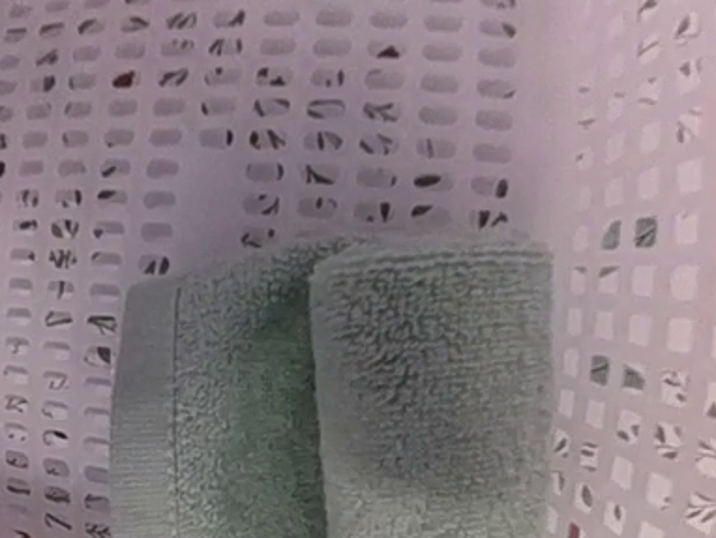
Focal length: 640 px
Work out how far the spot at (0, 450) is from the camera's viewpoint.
around 19.0 centimeters

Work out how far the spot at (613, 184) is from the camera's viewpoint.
around 17.7 centimeters

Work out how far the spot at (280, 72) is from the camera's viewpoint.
around 18.6 centimeters

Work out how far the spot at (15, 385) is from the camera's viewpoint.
around 18.9 centimeters

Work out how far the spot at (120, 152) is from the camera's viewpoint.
around 18.9 centimeters

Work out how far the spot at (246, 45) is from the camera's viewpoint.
around 18.7 centimeters

